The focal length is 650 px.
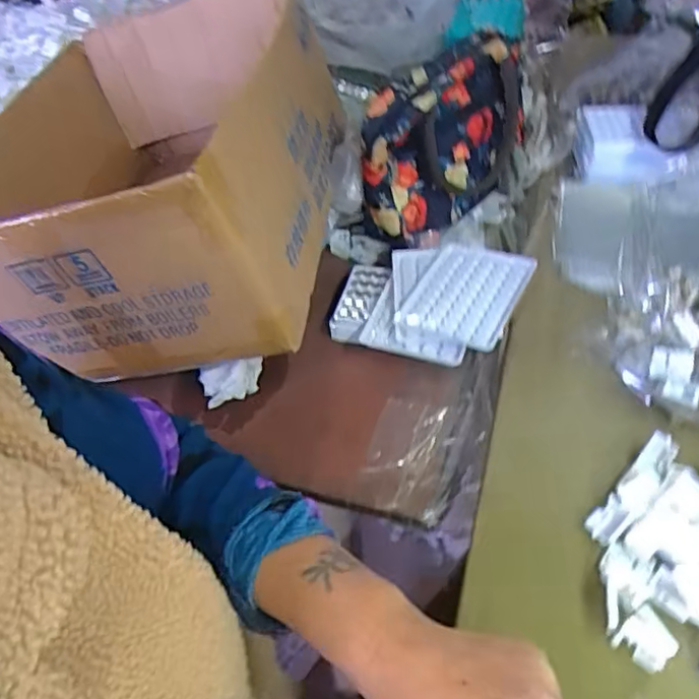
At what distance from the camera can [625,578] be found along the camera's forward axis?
0.382 m

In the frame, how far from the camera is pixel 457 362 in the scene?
56.2cm

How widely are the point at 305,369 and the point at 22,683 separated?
0.421m

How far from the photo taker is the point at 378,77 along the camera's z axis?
2.600ft

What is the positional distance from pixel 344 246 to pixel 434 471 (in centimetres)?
31.4

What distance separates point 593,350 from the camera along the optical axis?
493mm

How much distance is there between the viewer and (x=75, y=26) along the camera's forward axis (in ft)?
3.137

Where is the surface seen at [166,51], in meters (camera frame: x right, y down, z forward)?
(-0.207, -0.336, 0.733)

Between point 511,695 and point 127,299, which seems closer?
point 511,695

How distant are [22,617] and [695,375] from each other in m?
0.447

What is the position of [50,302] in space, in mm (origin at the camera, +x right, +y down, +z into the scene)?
(-228, -36, 495)

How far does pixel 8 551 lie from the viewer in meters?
0.192

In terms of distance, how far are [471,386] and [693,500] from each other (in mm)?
201

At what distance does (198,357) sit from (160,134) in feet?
1.292

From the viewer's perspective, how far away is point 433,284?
0.626 metres

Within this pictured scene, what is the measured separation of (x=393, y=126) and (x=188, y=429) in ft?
1.101

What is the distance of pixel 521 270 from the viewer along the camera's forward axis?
24.35 inches

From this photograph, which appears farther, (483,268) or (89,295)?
(483,268)

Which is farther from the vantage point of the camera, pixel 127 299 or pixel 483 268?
pixel 483 268

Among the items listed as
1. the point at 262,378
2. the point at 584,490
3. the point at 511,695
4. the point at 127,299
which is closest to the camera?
the point at 511,695

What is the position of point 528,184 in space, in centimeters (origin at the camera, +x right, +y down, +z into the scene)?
(20.3, -18.7, 73.5)

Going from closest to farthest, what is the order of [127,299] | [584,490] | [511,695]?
[511,695] → [584,490] → [127,299]

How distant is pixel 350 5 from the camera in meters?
0.774
